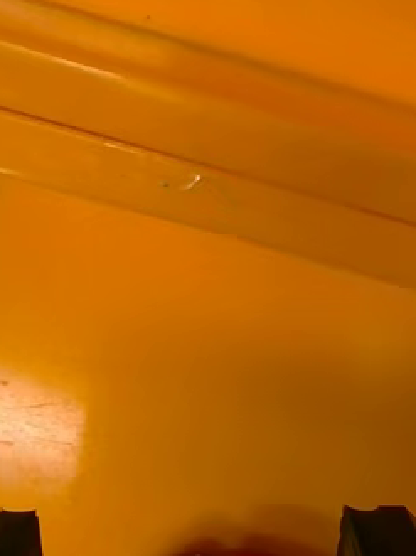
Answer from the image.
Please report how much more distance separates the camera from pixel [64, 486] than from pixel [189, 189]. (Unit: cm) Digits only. 11.3
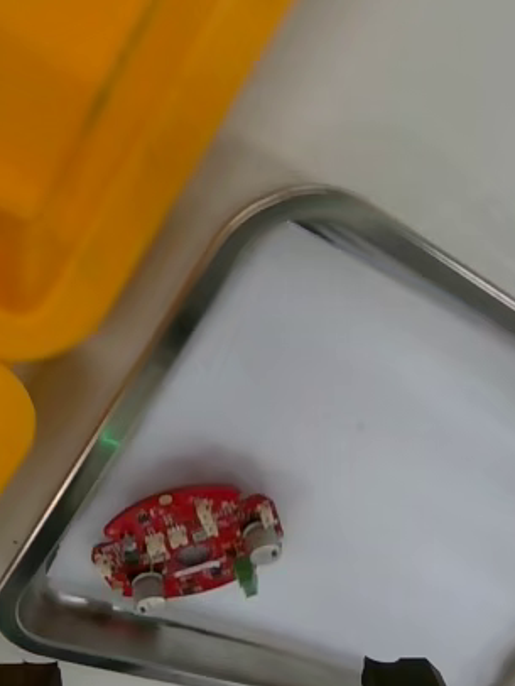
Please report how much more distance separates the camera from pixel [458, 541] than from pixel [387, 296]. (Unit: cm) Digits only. 9.2
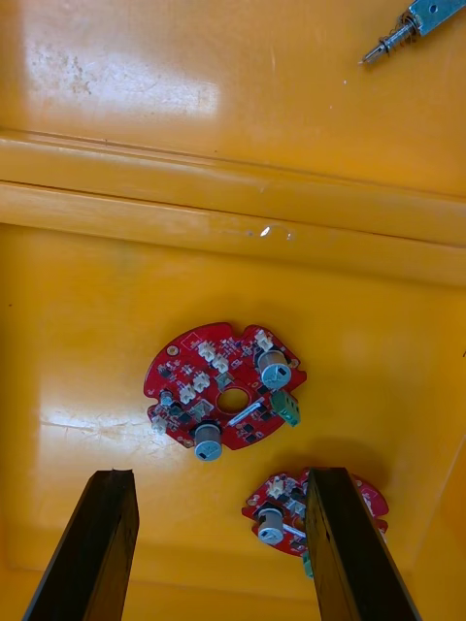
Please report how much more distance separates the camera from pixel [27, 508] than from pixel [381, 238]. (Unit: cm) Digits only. 12.8
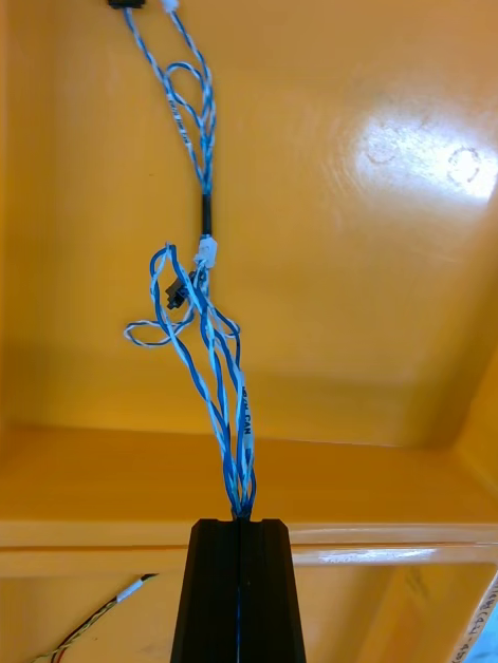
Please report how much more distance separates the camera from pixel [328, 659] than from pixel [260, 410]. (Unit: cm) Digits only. 11.6
